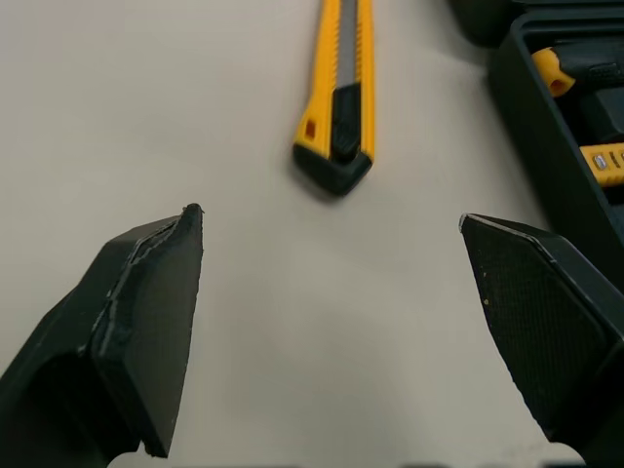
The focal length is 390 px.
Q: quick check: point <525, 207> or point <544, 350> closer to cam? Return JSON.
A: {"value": "point <544, 350>"}
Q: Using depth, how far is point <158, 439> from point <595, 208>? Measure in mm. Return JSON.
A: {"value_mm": 168}
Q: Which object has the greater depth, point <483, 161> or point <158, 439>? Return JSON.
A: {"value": "point <483, 161>"}
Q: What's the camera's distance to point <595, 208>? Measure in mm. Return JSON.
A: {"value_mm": 149}
